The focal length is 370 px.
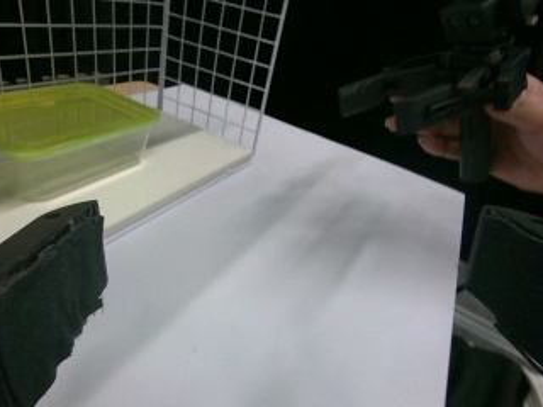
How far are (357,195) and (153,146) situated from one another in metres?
0.24

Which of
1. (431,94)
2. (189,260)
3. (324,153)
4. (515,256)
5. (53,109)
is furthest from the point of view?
(324,153)

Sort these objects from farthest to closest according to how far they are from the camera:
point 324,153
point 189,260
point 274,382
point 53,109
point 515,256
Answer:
point 324,153 > point 53,109 > point 189,260 > point 274,382 > point 515,256

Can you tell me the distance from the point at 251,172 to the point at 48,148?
9.01 inches

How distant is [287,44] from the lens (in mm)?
798

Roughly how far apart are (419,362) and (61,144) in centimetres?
29.4

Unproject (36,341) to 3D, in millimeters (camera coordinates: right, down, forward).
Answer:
(-41, 24, 61)

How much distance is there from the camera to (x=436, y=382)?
24.3 cm

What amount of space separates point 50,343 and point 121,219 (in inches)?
9.10

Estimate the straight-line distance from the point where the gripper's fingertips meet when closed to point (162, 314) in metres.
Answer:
0.16

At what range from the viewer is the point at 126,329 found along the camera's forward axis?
21.8 centimetres

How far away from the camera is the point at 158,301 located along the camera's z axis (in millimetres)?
243

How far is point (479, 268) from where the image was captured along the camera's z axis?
8.7 cm

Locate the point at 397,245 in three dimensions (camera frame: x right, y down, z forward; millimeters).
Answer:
(125, 41, 373)

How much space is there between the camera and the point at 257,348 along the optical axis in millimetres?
231

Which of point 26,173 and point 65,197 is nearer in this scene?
point 26,173

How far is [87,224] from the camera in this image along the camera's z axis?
0.08m

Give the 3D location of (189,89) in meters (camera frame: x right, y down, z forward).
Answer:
(-0.151, -0.208, 0.663)

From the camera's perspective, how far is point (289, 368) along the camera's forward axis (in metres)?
0.22

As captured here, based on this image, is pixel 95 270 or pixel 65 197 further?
pixel 65 197

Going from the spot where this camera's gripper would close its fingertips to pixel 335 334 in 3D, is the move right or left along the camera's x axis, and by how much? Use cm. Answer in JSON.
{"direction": "right", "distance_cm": 4.0}

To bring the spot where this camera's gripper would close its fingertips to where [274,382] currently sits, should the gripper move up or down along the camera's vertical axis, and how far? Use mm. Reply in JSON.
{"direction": "down", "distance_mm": 97}

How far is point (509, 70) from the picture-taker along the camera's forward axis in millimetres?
244

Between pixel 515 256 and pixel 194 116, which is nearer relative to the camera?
pixel 515 256

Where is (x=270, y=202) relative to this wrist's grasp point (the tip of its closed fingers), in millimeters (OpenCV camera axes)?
(-5, -8, 271)

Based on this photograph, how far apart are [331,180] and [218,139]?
150 millimetres
